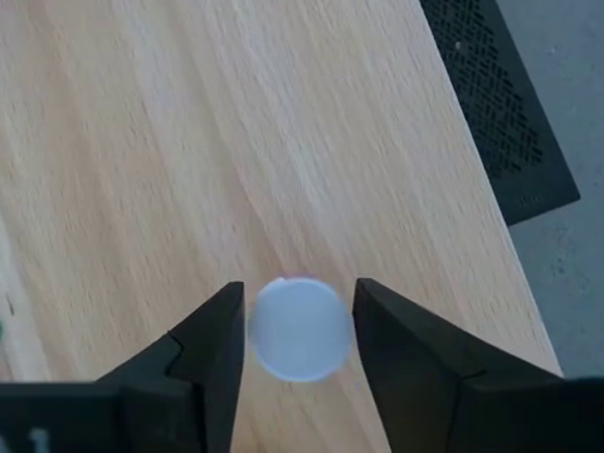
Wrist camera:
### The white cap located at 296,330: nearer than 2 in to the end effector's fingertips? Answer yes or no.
Yes.

